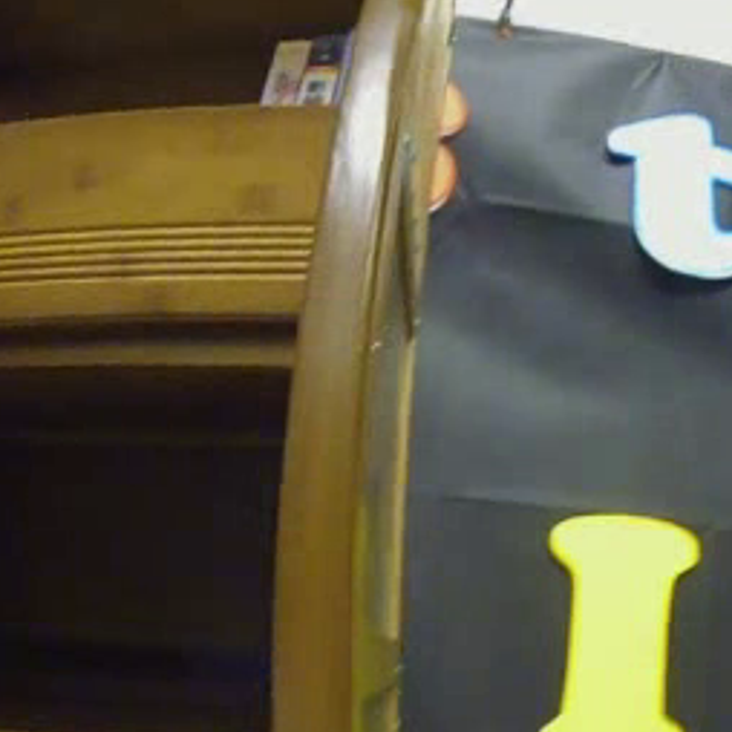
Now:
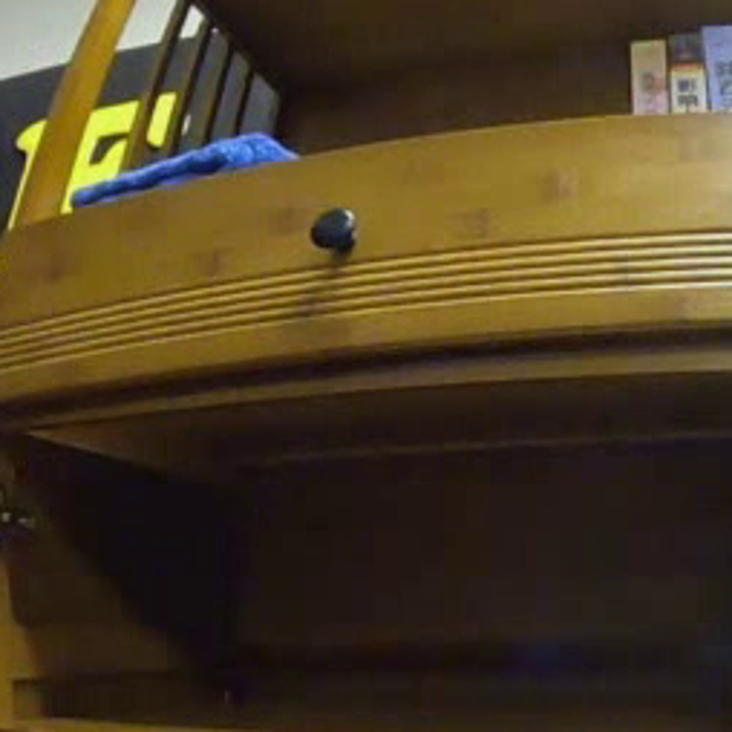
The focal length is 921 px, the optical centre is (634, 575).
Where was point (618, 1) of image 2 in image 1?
[293, 0]
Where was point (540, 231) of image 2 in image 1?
[61, 220]
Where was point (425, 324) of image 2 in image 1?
out of view
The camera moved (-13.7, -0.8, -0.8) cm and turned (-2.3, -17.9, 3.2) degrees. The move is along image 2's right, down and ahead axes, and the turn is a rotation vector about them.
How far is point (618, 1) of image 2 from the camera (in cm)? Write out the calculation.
In image 1: (293, 0)
Lens distortion: too large to triangulate
Estimated depth ~ 79.1 cm
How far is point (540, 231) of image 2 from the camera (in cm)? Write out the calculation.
In image 1: (61, 220)
Lens distortion: too large to triangulate
Estimated depth ~ 46.9 cm
